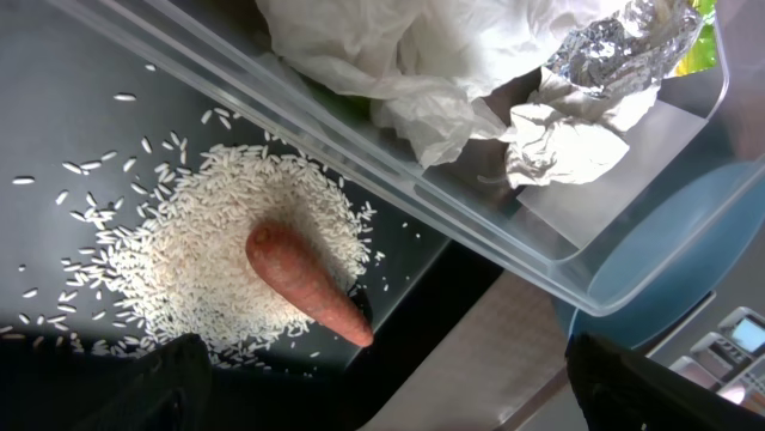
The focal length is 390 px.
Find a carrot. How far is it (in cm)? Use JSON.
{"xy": [285, 263], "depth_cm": 18.1}
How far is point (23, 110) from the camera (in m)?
0.139
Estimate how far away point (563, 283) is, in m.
0.172
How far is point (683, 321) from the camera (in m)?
0.445
